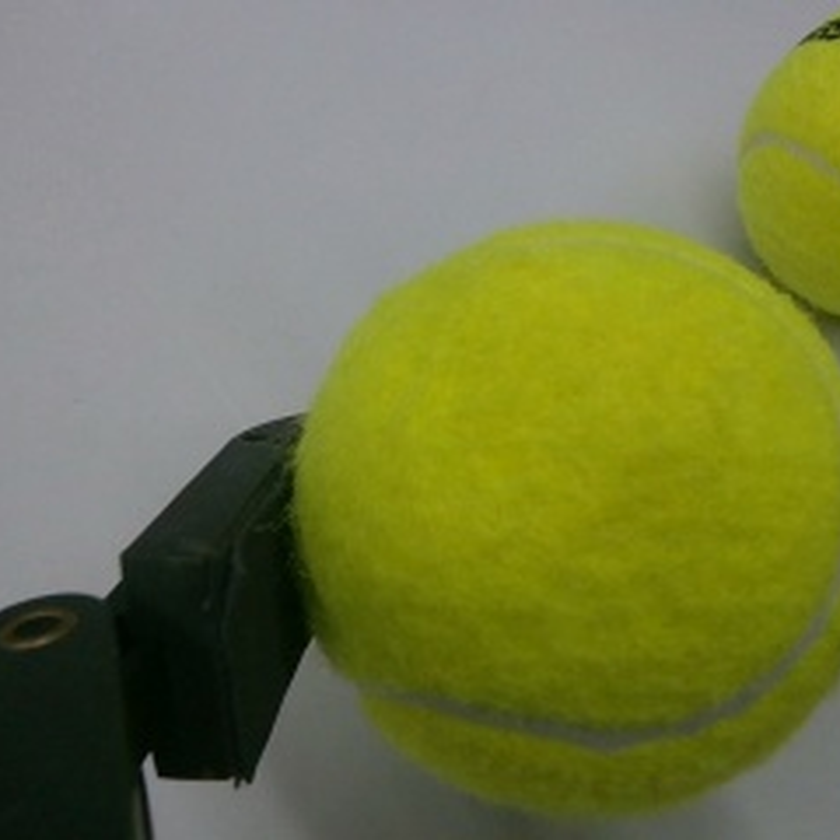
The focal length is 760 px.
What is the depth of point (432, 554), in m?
0.069
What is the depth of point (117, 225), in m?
0.176
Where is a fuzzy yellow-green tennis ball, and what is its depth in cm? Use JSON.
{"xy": [586, 463], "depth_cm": 6.8}
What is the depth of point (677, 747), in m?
0.069
